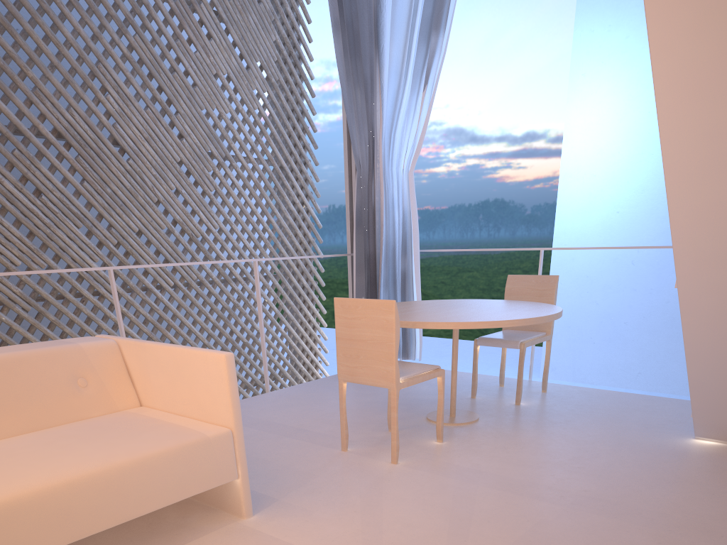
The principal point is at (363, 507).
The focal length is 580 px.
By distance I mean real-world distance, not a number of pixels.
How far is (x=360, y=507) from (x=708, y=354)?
0.83 m

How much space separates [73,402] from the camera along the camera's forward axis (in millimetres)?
1243

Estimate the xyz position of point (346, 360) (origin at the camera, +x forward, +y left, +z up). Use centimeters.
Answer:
(151, 5, 38)

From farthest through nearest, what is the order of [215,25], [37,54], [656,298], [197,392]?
1. [656,298]
2. [215,25]
3. [37,54]
4. [197,392]

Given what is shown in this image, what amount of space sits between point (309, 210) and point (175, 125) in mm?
1336

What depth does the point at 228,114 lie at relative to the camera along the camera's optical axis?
16.4ft

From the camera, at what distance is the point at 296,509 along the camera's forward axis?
1.29m

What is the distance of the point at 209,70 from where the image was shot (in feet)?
11.9

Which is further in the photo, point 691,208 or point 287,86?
point 287,86

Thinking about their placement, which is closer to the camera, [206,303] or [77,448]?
[77,448]

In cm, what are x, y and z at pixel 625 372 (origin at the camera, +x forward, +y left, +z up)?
(789, -354, 182)

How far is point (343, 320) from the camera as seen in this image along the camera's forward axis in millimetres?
1477

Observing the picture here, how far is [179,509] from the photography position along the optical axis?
131 centimetres

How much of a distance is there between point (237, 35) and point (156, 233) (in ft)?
4.76

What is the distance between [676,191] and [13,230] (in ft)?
10.2

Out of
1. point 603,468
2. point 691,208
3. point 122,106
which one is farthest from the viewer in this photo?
point 122,106

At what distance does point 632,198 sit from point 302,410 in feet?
23.3

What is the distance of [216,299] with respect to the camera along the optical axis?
4068 millimetres

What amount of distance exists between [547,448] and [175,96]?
133 inches

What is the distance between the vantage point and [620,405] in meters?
1.99

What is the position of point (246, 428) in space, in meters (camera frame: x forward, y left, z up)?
(1.87, 0.37, 0.25)

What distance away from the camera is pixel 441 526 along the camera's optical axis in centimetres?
119

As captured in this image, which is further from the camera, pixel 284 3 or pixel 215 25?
pixel 284 3
